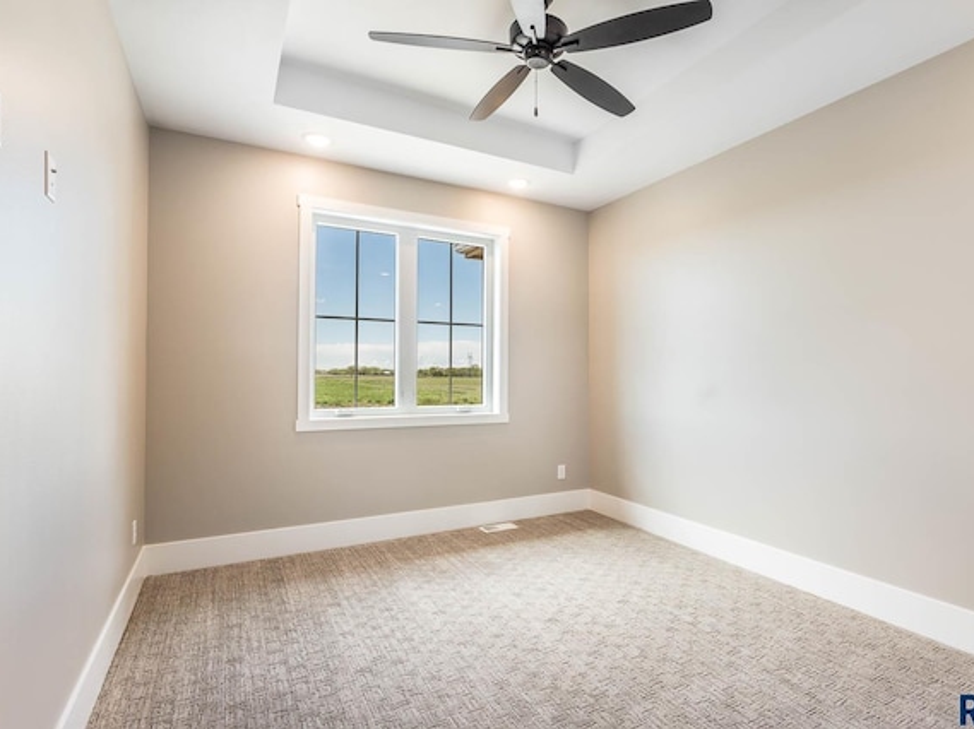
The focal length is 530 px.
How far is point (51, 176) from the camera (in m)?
1.45
